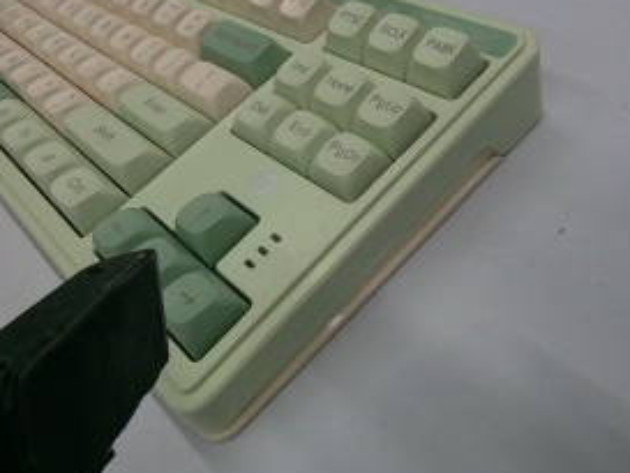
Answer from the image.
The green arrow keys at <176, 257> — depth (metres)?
It's roughly 0.137 m from the lens.
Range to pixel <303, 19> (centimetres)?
18.3 cm.
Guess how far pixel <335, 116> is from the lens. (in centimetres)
15.2 cm.
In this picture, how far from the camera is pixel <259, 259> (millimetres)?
Maybe 134 mm.
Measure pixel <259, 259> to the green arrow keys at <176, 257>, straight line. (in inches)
About 0.9 in.
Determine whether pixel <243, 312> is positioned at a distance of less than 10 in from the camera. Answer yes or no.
yes
